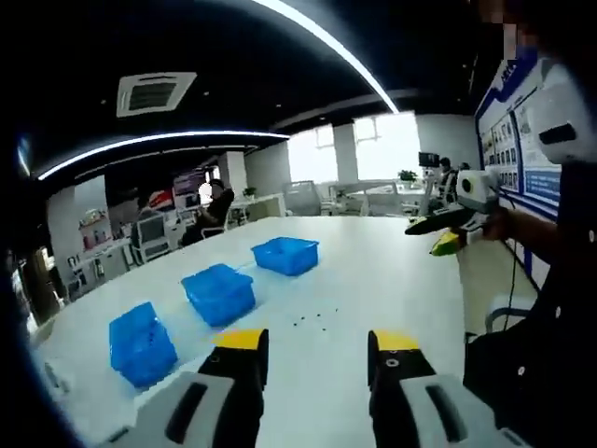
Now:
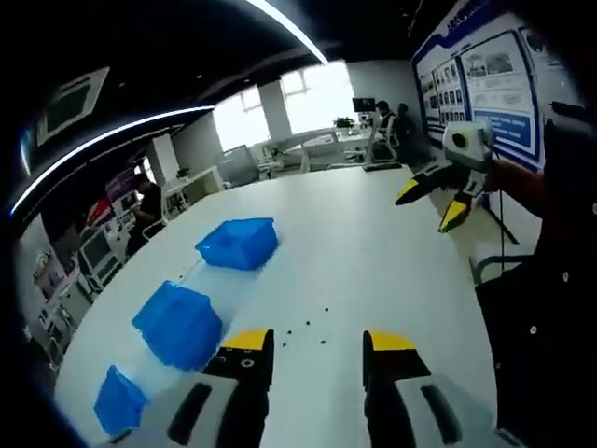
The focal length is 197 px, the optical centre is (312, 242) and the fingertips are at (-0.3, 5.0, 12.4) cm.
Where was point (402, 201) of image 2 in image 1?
[412, 231]
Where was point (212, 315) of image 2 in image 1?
[249, 293]
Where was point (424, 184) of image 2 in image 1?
[433, 221]
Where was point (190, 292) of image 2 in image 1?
[237, 274]
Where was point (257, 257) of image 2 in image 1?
[299, 268]
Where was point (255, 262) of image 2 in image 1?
[295, 271]
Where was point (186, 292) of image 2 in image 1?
[233, 273]
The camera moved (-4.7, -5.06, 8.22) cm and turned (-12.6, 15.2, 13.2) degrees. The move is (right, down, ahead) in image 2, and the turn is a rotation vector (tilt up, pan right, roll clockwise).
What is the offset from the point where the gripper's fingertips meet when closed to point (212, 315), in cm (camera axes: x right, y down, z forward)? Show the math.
Same point in image 1: (249, 293)
Lens distortion: too large to triangulate
Estimated depth ~ 24.6 cm
Right of the camera ~ -14.7 cm
Down from the camera ~ 10.7 cm
Offset = (right, down, depth) - fingertips = (-14.7, 10.7, 24.6) - (-0.3, 5.0, 12.4) = (-14.4, 5.7, 12.2) cm
Would the fingertips close on that exact spot? no
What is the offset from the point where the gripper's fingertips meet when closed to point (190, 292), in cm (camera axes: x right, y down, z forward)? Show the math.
Same point in image 1: (237, 274)
Lens distortion: too large to triangulate
Estimated depth ~ 26.9 cm
Right of the camera ~ -19.9 cm
Down from the camera ~ 8.1 cm
Offset = (right, down, depth) - fingertips = (-19.9, 8.1, 26.9) - (-0.3, 5.0, 12.4) = (-19.6, 3.1, 14.5) cm
Would the fingertips close on that exact spot? no
